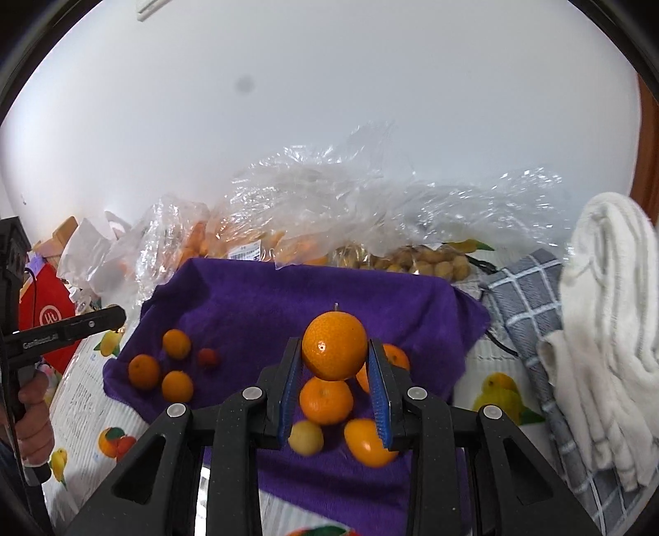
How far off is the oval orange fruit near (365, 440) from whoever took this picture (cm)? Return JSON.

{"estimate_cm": 14.3}

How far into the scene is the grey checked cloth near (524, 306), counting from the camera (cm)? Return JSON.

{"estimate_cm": 18.7}

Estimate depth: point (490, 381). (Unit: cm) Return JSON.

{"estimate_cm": 18.2}

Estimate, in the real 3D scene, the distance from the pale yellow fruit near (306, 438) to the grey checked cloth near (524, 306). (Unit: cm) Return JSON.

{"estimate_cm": 21.6}

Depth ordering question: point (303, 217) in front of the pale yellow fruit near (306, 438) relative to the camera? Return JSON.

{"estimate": false}

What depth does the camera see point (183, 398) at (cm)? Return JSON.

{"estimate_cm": 18.4}

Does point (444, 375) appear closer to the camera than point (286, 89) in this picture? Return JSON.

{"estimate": true}

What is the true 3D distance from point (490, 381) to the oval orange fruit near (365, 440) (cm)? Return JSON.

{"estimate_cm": 12.4}

